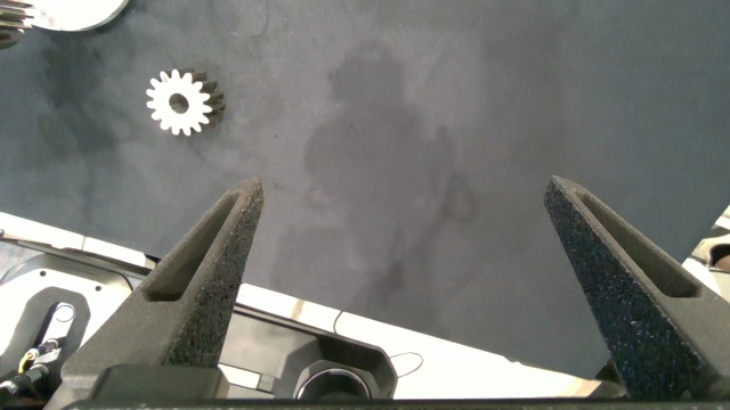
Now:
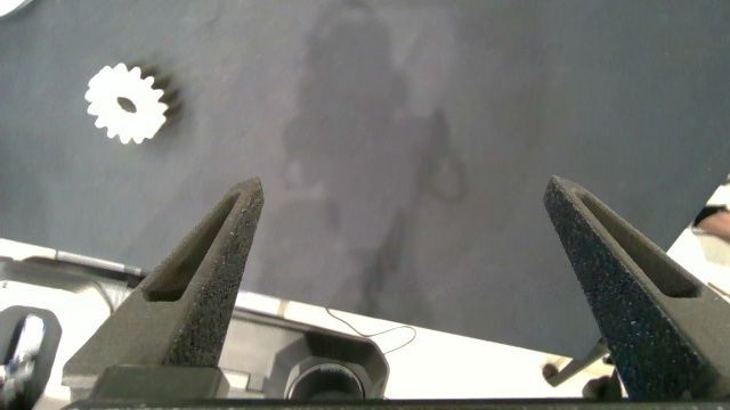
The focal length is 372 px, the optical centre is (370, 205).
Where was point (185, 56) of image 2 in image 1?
[231, 64]
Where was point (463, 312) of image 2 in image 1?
[473, 322]
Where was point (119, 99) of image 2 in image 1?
[172, 98]
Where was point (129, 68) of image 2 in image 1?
[181, 74]
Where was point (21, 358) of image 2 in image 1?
[48, 344]
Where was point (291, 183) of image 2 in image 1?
[316, 185]
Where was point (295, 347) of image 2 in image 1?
[307, 350]
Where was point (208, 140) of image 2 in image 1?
[244, 141]
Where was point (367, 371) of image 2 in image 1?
[376, 379]
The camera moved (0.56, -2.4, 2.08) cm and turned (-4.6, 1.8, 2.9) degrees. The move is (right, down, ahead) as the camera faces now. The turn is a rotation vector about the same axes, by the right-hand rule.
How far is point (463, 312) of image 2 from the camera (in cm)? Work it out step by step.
Same point in image 1: (473, 322)
Lens distortion: small
Corrected for the turn = (473, 322) rotated by (4.6, -1.8, -2.9) degrees = (463, 284)
Shift in y = 284 - 312 = -28 px
Pixels from centre = 284 - 205 = 79 px
Depth = (focal length · move down - pixels from centre · move ahead) / shift = (372 · (-2.4) - 79 · 2.08) / (-28) = (-892.8 - 164.32) / (-28) = -1057.12 / (-28) = 37.8 cm
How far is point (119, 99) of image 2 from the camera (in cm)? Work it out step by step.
Same point in image 1: (172, 98)
Lens distortion: small
Corrected for the turn = (172, 98) rotated by (4.6, -1.8, -2.9) degrees = (145, 74)
Shift in x = 145 - 119 = 26 px
Pixels from centre = 145 - 370 = -225 px
Depth = (focal length · move right - pixels from centre · move ahead) / shift = (372 · 0.56 - (-225) · 2.08) / 26 = (208.32 - (-468)) / 26 = 676.32 / 26 = 26.0 cm
